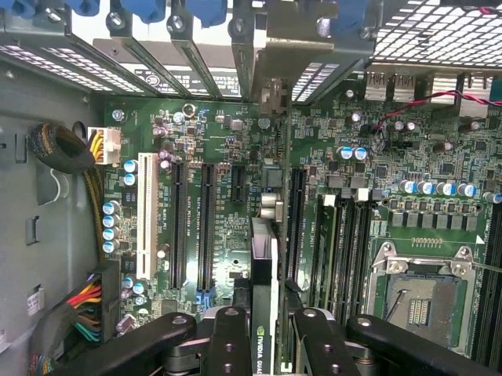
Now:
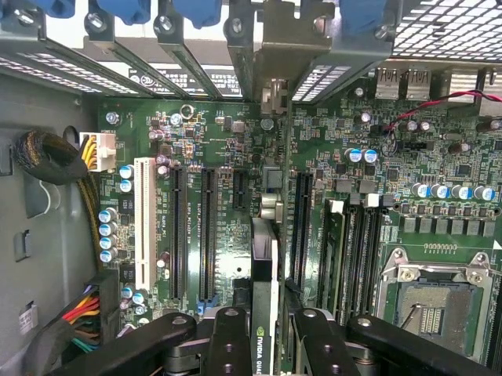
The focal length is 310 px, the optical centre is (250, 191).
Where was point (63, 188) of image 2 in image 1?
[70, 179]
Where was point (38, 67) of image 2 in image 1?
[57, 62]
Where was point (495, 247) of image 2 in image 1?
[478, 241]
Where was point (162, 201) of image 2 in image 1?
[164, 195]
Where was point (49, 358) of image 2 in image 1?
[55, 339]
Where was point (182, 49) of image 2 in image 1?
[190, 46]
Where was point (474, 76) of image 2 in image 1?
[454, 80]
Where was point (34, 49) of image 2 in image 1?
[58, 44]
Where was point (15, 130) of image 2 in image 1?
[30, 121]
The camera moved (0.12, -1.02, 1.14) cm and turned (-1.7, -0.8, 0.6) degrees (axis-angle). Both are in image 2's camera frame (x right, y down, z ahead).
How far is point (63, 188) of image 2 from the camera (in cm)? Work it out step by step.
In image 1: (70, 179)
Lens distortion: small
With the camera's turn undone = (70, 179) rotated by (1.7, 0.8, -0.6) degrees = (75, 172)
Shift in y = 172 - 188 = -16 px
Pixels from centre = 172 - 191 = -19 px
Depth = (focal length * move down - pixels from centre * move ahead) / shift = (310 * (-1.02) - (-19) * 1.14) / (-16) = (-316.2 - (-21.66)) / (-16) = -294.54 / (-16) = 18.4 cm
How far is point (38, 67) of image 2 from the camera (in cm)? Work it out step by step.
In image 1: (57, 62)
Lens distortion: small
With the camera's turn undone = (57, 62) rotated by (1.7, 0.8, -0.6) degrees = (59, 54)
Shift in x = 59 - 38 = 21 px
Pixels from centre = 59 - 250 = -191 px
Depth = (focal length * move right - pixels from centre * move ahead) / shift = (310 * 0.12 - (-191) * 1.14) / 21 = (37.2 - (-217.74)) / 21 = 254.94 / 21 = 12.1 cm
